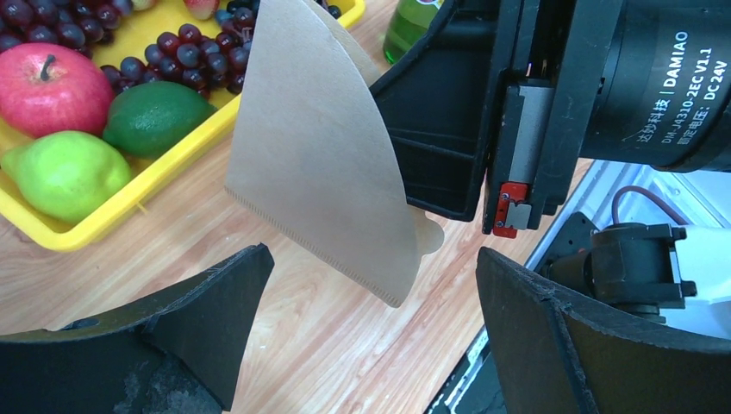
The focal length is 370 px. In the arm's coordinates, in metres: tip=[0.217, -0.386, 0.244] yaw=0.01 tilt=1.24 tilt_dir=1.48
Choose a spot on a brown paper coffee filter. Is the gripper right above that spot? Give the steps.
Brown paper coffee filter: pixel (313, 176)
Going straight down, the gripper lands at: (355, 264)
Gap right in the picture ≈ -0.024 m
Gap up in the picture ≈ 0.033 m
Picture right, in the arm's axes = (cos(yaw), sin(yaw)) = (cos(0.01), sin(0.01)) = (1.000, 0.010)
Picture up, in the arm's axes = (-sin(yaw), cos(yaw)) = (-0.010, 1.000)
Move = gap right × picture right + gap up × picture up = -0.024 × (1.000, 0.010) + 0.033 × (-0.010, 1.000) = (-0.024, 0.033) m
Target = tip + move = (0.217, -0.386) + (-0.024, 0.033) = (0.193, -0.353) m
Length of the move = √((-0.024)² + 0.033²) = 0.041 m
Lined up (within 0.02 m)? 0.041 ≥ 0.02, so no
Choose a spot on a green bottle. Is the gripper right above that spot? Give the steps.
Green bottle: pixel (407, 21)
Going straight down, the gripper lands at: (355, 264)
Gap right in the picture ≈ 0.084 m
Gap up in the picture ≈ 0.296 m
Picture right, in the arm's axes = (cos(yaw), sin(yaw)) = (cos(0.01), sin(0.01)) = (1.000, 0.010)
Picture up, in the arm's axes = (-sin(yaw), cos(yaw)) = (-0.010, 1.000)
Move = gap right × picture right + gap up × picture up = 0.084 × (1.000, 0.010) + 0.296 × (-0.010, 1.000) = (0.081, 0.297) m
Target = tip + move = (0.217, -0.386) + (0.081, 0.297) = (0.298, -0.089) m
Length of the move = √(0.081² + 0.297²) = 0.308 m
Lined up (within 0.02 m)? 0.308 ≥ 0.02, so no
